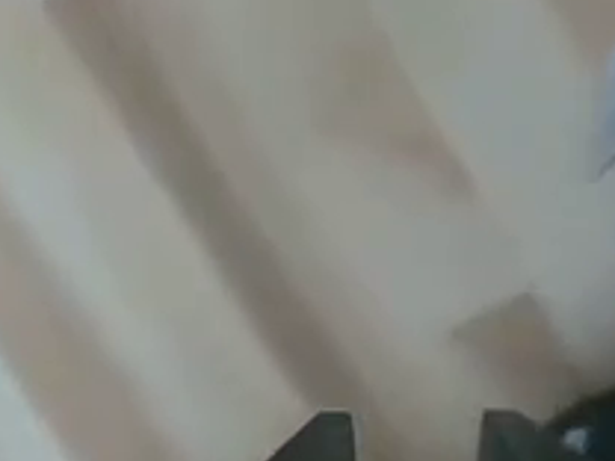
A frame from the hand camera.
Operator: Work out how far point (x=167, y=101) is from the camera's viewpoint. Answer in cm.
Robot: ~30.9 centimeters
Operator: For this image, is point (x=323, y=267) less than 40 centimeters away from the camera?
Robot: yes
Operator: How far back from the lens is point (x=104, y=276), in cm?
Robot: ~32.8 centimeters
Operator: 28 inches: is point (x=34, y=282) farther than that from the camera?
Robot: no
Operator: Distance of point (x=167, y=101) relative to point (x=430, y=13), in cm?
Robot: ~8.7 centimeters
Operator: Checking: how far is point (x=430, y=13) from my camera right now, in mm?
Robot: ~285 millimeters
